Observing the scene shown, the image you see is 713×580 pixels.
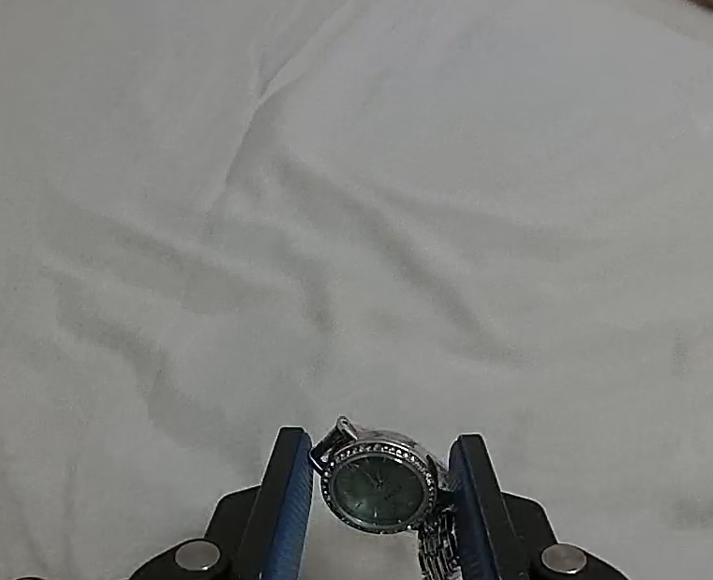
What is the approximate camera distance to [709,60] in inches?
26.27

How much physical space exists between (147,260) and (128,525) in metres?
0.13

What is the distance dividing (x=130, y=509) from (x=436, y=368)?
5.33 inches

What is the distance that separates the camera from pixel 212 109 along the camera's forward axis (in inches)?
13.80

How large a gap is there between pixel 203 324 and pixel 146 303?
2.9 cm

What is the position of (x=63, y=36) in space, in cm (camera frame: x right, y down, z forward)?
(-24.8, -21.3, 40.8)

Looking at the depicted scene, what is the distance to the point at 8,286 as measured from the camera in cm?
23.4

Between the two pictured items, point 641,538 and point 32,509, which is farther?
point 641,538

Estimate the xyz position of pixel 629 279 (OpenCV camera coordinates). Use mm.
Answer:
(154, -6, 303)

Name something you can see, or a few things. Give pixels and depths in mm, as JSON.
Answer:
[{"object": "silver watch", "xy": [378, 495], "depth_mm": 122}]

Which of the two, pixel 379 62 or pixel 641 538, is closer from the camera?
pixel 641 538

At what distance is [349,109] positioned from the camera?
0.37 meters

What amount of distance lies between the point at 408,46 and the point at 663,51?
408 millimetres

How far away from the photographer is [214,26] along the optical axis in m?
0.44

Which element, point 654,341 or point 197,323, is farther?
point 654,341

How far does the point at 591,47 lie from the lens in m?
0.56

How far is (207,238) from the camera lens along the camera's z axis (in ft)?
0.90

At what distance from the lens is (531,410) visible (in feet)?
0.77
